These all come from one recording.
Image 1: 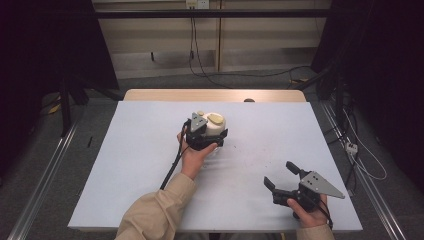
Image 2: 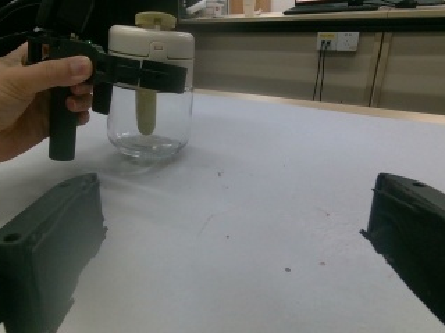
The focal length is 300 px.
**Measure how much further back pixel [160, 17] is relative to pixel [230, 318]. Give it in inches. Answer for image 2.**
3.9in

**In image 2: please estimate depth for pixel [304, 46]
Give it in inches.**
57.1in

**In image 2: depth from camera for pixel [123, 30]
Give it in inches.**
9.9in

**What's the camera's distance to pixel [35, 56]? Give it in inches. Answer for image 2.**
9.2in

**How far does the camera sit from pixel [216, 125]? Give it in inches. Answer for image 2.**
15.7in

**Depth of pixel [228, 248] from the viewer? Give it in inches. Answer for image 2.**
7.9in

